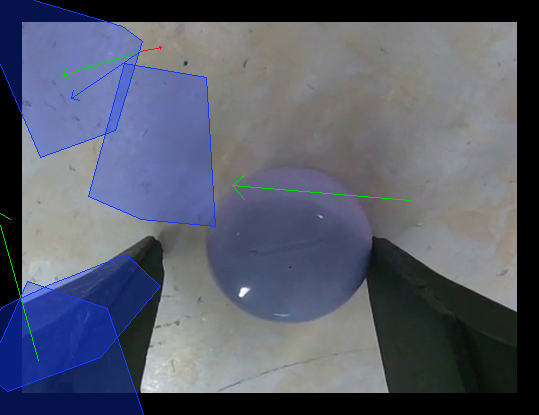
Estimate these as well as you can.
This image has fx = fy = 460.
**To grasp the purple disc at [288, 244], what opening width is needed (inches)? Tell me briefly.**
The purple disc at [288, 244]: about 1.9 inches.

